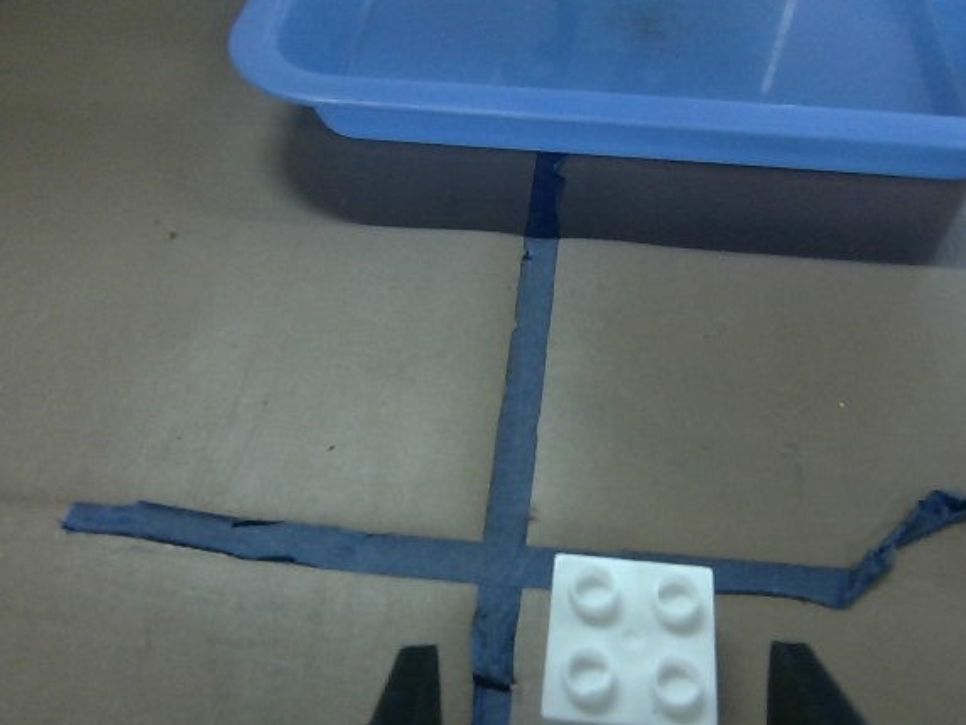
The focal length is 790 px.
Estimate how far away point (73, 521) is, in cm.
18.5
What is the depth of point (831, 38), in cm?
29.8
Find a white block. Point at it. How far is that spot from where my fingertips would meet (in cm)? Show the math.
Where the fingertips would meet: pixel (601, 681), depth ~ 16.0 cm
White block: pixel (632, 653), depth ~ 14.9 cm
Ahead = object depth - fingertip depth = 14.9 - 16.0 = -1.1 cm
Right of the fingertips ~ 0.5 cm
Down from the fingertips ~ -1.0 cm
Straight-line distance = sqrt(ahead**2 + right**2 + down**2) = sqrt((-1.1)**2 + 0.5**2 + (-1.0)**2) = 1.6 cm
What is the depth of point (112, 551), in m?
0.18
